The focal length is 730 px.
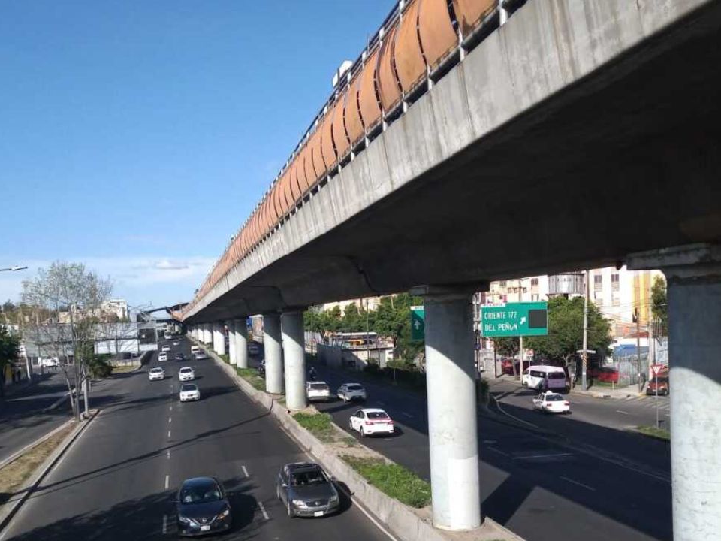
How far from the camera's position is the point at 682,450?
934cm

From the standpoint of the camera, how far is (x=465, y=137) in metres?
8.38

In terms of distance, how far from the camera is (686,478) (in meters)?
9.28

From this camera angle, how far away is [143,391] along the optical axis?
60.1m

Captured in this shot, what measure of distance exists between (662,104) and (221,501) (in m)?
14.6

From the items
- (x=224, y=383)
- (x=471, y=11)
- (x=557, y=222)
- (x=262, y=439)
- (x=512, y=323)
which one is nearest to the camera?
(x=471, y=11)

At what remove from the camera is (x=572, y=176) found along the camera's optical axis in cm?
1005

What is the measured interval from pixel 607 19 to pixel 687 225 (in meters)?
4.26

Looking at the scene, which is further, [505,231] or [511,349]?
[511,349]

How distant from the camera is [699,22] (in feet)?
16.2

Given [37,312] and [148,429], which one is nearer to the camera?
[148,429]

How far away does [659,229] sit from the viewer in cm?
956

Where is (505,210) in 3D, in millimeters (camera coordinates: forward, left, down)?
(12431, -2463, -1030)

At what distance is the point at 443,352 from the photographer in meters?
16.9

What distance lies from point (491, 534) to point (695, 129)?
1065cm

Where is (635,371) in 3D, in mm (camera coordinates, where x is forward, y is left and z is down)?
(58076, -21885, 8049)

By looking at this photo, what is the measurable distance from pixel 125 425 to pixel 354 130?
3086 cm

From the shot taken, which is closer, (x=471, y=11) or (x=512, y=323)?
(x=471, y=11)

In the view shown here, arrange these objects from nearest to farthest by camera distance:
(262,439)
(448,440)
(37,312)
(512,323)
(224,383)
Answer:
(448,440) → (262,439) → (512,323) → (37,312) → (224,383)

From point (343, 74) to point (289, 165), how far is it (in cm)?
590

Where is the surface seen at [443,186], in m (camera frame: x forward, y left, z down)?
(10.94, -1.24, -1.25)

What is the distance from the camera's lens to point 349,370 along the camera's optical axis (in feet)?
249

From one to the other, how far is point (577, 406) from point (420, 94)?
40757mm
